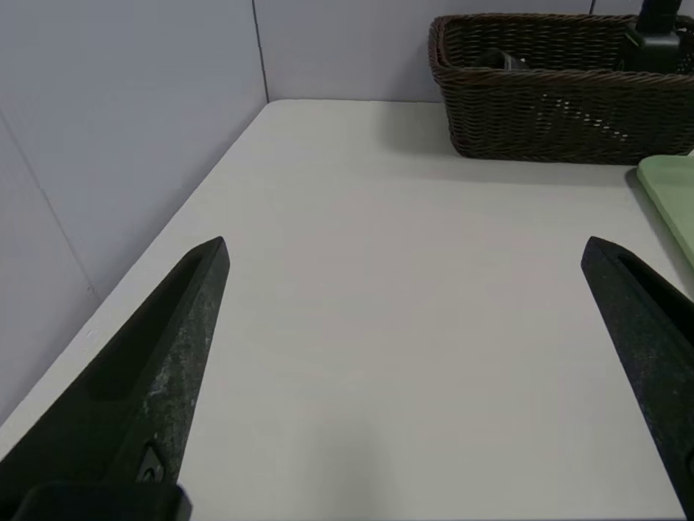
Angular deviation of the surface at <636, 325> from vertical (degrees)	1
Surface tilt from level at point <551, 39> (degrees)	82
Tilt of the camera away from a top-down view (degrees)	51
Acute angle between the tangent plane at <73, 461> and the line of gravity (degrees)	86
